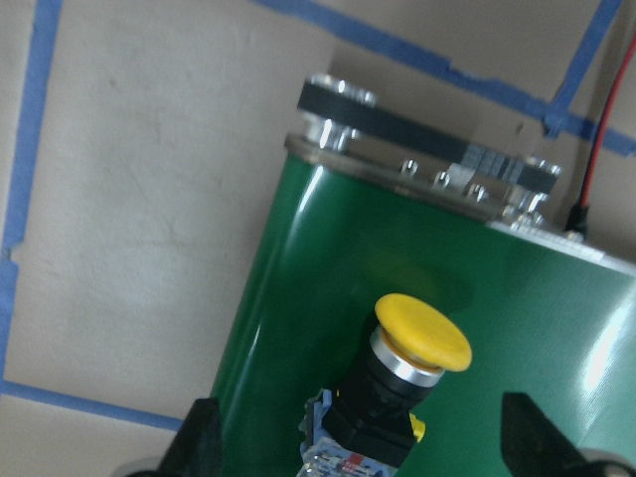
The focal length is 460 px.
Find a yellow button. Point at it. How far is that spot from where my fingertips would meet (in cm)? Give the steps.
Where the fingertips would meet: pixel (356, 405), depth ≈ 16.0 cm
Yellow button: pixel (420, 332), depth ≈ 16.9 cm
Ahead = object depth − fingertip depth = 16.9 − 16.0 = 0.9 cm
Right of the fingertips ≈ 2.4 cm
Down from the fingertips ≈ -2.4 cm
Straight-line distance = √(ahead² + right² + down²) = √(0.9² + 2.4² + (-2.4)²) = 3.5 cm
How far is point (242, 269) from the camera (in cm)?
24.7
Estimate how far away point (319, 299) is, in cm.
17.8
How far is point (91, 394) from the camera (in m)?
0.268
